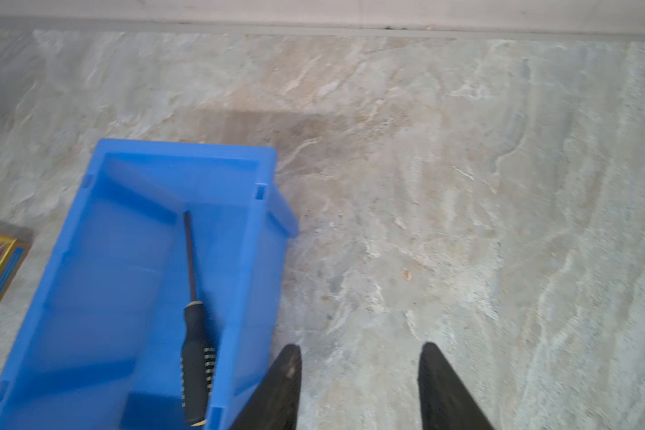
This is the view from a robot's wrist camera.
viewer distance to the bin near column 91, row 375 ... 248 mm
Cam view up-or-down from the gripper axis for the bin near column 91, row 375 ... Down
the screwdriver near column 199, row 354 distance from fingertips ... 247 mm
